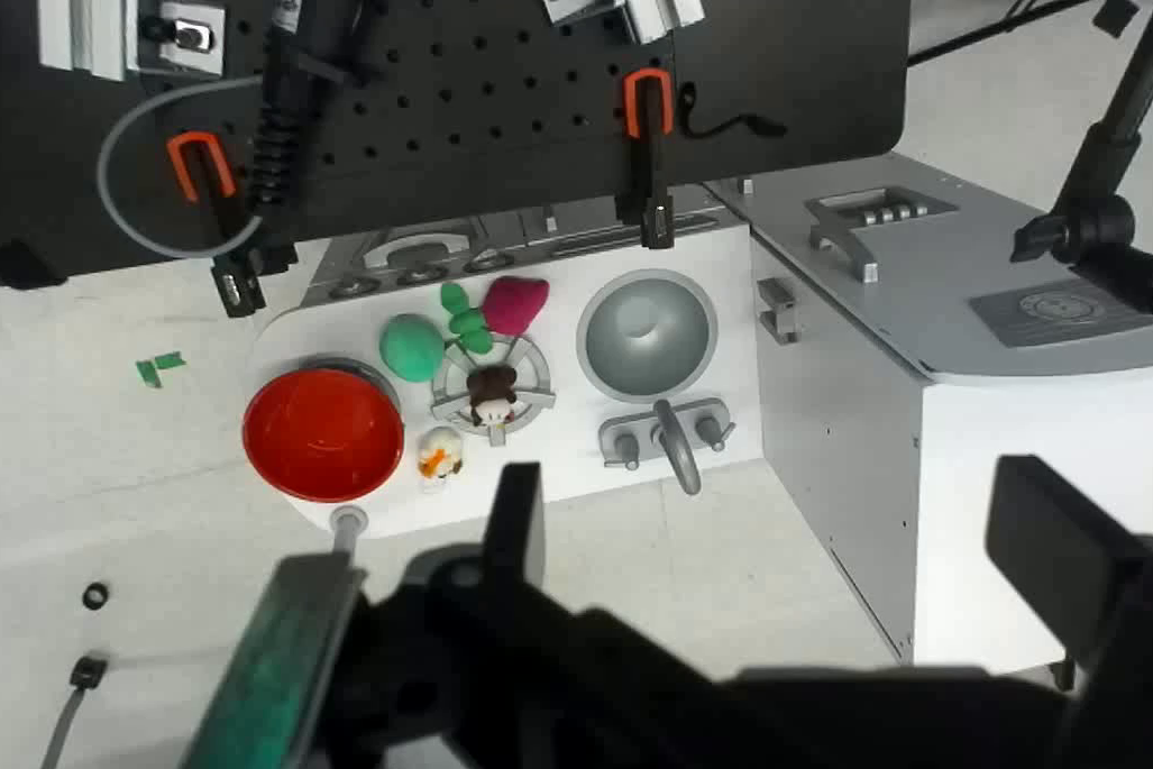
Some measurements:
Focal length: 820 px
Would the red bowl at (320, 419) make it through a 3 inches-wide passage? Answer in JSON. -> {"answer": false}
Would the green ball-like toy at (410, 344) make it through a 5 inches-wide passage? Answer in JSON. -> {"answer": true}
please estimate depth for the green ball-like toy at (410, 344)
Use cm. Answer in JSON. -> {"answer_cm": 83.7}
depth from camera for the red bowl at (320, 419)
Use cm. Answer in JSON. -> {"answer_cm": 89.1}
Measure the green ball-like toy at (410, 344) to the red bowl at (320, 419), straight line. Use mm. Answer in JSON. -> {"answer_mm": 146}
